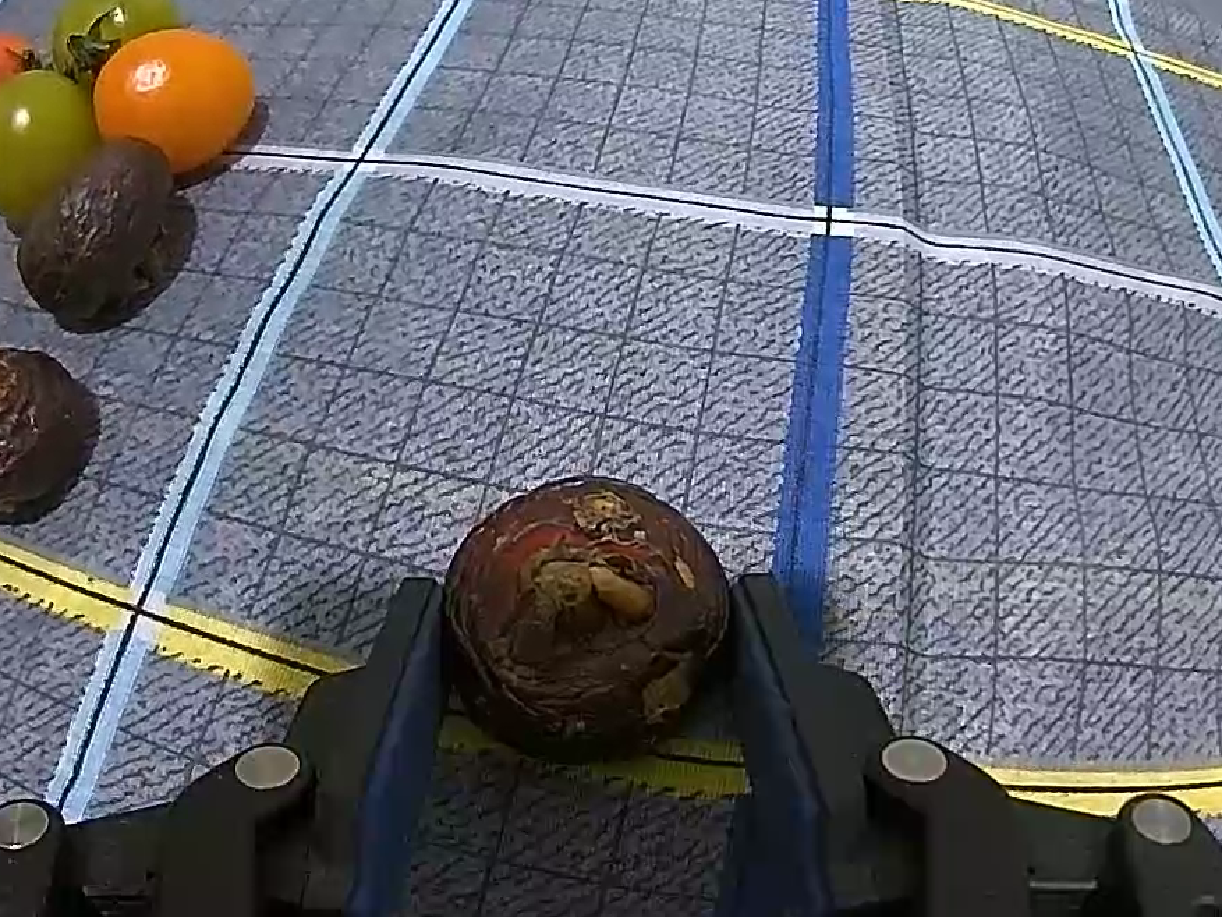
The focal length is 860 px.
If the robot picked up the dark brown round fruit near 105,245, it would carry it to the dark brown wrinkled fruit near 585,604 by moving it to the right in the frame.
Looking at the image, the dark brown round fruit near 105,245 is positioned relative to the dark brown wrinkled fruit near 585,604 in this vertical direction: up.
